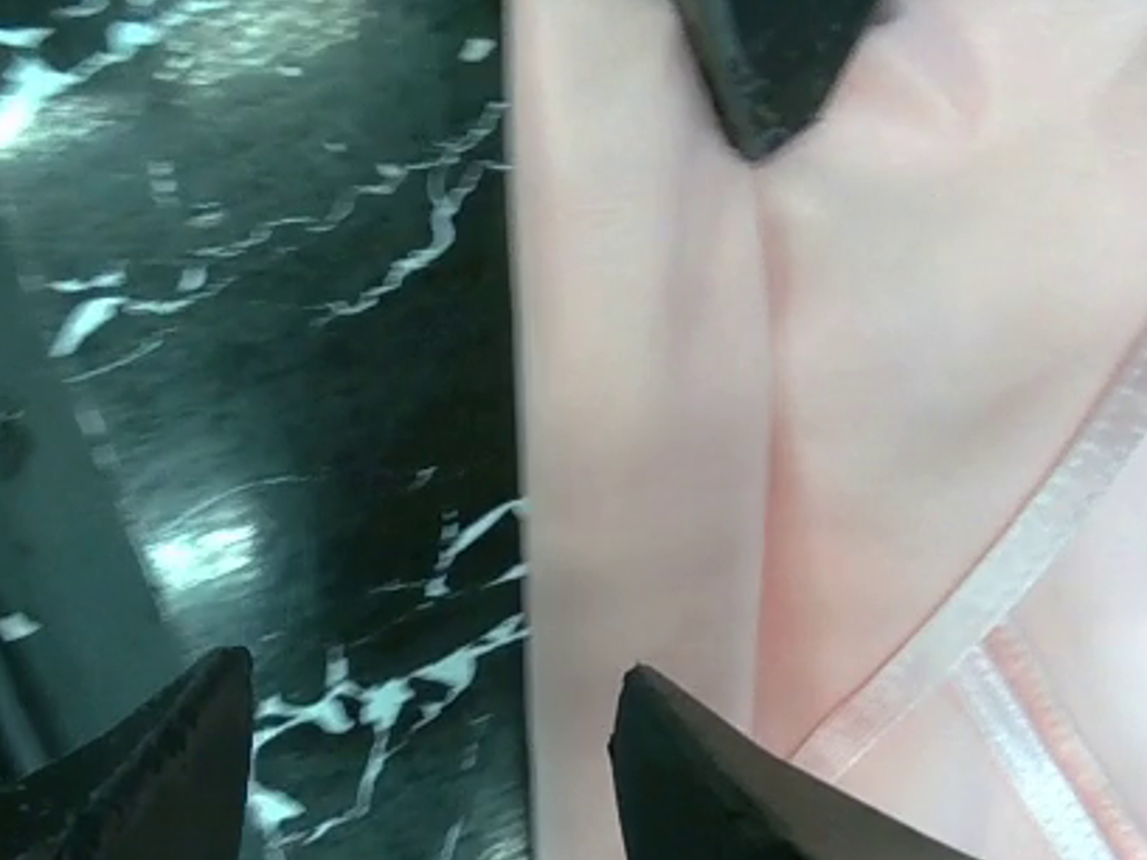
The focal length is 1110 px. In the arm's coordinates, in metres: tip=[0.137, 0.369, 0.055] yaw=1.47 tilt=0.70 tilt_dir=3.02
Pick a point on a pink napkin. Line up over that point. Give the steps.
Pink napkin: pixel (923, 414)
Going straight down, the gripper lands at: (419, 610)
Offset right in the image ≈ 0.079 m
Offset up in the image ≈ 0.034 m
Image right, in the arm's axes = (cos(yaw), sin(yaw)) = (cos(1.47), sin(1.47)) = (0.101, 0.995)
Image up, in the arm's axes = (-sin(yaw), cos(yaw)) = (-0.995, 0.101)
Move = offset right × image right + offset up × image up = 0.079 × (0.101, 0.995) + 0.034 × (-0.995, 0.101) = (-0.026, 0.082) m
Goal = tip + move = (0.137, 0.369) + (-0.026, 0.082) = (0.111, 0.451) m
Length of the move = √((-0.026)² + 0.082²) = 0.086 m
Lined up to begin with (within 0.02 m)? 0.086 ≥ 0.02, so no
